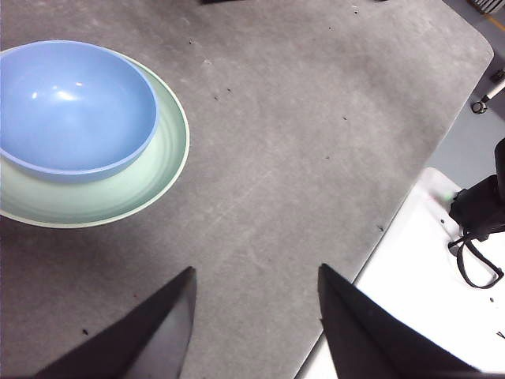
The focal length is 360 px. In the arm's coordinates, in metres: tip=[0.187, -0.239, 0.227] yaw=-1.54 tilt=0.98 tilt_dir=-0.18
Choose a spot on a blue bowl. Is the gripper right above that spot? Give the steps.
Blue bowl: at (80, 118)
Going straight down, the gripper lands at: (183, 364)
Gap right in the picture ≈ -0.118 m
Gap up in the picture ≈ 0.187 m
Picture right, in the arm's axes = (cos(yaw), sin(yaw)) = (cos(-1.54), sin(-1.54)) = (0.031, -1.000)
Picture up, in the arm's axes = (-sin(yaw), cos(yaw)) = (1.000, 0.031)
Move = gap right × picture right + gap up × picture up = -0.118 × (0.031, -1.000) + 0.187 × (1.000, 0.031) = (0.183, 0.124) m
Target = tip + move = (0.187, -0.239) + (0.183, 0.124) = (0.370, -0.115) m
Length of the move = √(0.183² + 0.124²) = 0.221 m
Lined up (within 0.02 m)? 0.221 ≥ 0.02, so no
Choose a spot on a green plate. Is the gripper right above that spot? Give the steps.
Green plate: at (32, 200)
Going straight down, the gripper lands at: (183, 364)
Gap right in the picture ≈ -0.130 m
Gap up in the picture ≈ 0.101 m
Picture right, in the arm's axes = (cos(yaw), sin(yaw)) = (cos(-1.54), sin(-1.54)) = (0.031, -1.000)
Picture up, in the arm's axes = (-sin(yaw), cos(yaw)) = (1.000, 0.031)
Move = gap right × picture right + gap up × picture up = -0.130 × (0.031, -1.000) + 0.101 × (1.000, 0.031) = (0.097, 0.133) m
Target = tip + move = (0.187, -0.239) + (0.097, 0.133) = (0.284, -0.106) m
Length of the move = √(0.097² + 0.133²) = 0.165 m
Lined up (within 0.02 m)? 0.165 ≥ 0.02, so no
